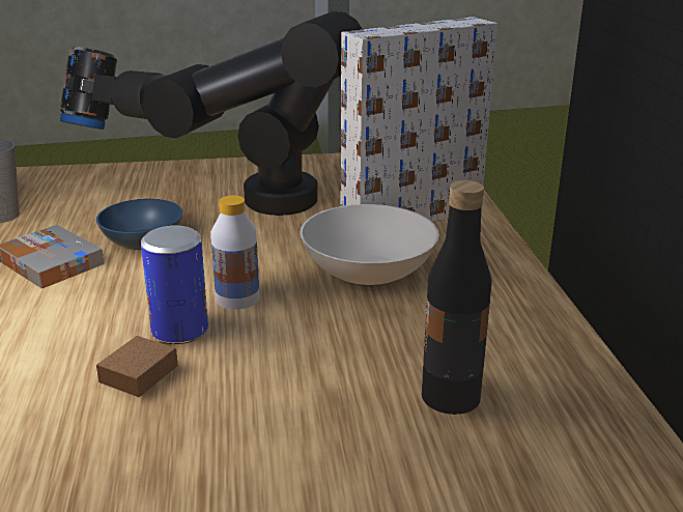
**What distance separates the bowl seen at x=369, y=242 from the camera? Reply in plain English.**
The bowl seen at x=369, y=242 sits about 44 inches away.

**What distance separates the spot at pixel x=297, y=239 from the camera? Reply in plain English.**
The spot at pixel x=297, y=239 sits about 45 inches away.

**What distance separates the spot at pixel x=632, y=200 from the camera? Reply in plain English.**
The spot at pixel x=632, y=200 sits about 51 inches away.

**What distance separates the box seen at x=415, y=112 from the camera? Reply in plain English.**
The box seen at x=415, y=112 sits about 44 inches away.

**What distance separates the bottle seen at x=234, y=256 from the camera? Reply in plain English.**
The bottle seen at x=234, y=256 sits about 37 inches away.

